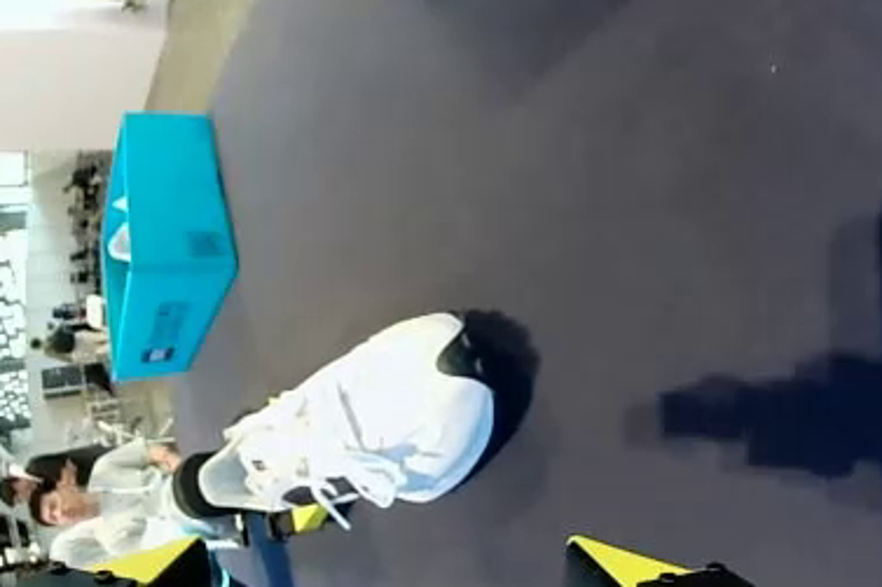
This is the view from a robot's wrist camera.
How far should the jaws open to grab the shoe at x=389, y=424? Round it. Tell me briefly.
About 0.09 m across.

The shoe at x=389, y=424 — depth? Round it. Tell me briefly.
Roughly 0.27 m from the viewpoint.

